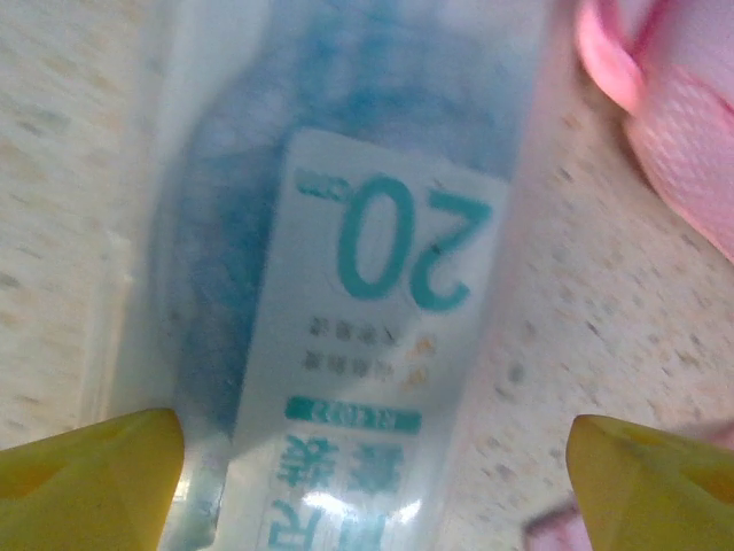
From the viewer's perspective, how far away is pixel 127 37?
0.083 meters

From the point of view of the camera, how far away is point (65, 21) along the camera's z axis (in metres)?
0.080

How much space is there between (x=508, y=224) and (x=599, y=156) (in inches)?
1.26

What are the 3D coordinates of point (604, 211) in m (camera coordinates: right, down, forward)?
(0.064, -0.017, 0.120)

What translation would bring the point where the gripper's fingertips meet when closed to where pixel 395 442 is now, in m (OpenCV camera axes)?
(0.006, 0.007, 0.017)

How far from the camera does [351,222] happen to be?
9.8cm

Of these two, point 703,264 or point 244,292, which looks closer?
point 244,292

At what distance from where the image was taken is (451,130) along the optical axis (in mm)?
104

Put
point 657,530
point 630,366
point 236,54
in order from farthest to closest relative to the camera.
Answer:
point 630,366 → point 236,54 → point 657,530

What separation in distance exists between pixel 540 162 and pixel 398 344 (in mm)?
58

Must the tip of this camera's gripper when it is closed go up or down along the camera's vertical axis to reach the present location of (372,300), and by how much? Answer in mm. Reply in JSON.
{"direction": "up", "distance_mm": 28}

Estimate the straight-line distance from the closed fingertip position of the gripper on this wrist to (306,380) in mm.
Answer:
20

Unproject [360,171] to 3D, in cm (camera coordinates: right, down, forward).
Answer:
(-0.1, -2.3, 9.8)

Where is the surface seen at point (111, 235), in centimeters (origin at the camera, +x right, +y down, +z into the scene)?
(-5.0, -0.8, 8.7)

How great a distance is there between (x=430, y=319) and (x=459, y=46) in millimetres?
64

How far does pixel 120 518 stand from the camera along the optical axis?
2.86 inches

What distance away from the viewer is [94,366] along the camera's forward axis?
89mm

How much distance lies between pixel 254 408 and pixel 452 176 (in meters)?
0.069

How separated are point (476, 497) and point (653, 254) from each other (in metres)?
0.085

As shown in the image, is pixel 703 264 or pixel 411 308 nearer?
pixel 411 308

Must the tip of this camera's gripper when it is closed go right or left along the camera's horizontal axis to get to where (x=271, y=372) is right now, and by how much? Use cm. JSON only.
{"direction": "left", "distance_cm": 2.2}

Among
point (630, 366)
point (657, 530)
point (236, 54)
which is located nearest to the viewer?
point (657, 530)

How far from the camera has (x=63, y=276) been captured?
85mm

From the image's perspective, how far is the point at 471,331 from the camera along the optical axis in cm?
11.3

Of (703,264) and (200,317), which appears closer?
(200,317)

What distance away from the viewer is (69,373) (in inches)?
3.46

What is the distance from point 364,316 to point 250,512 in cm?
5.2
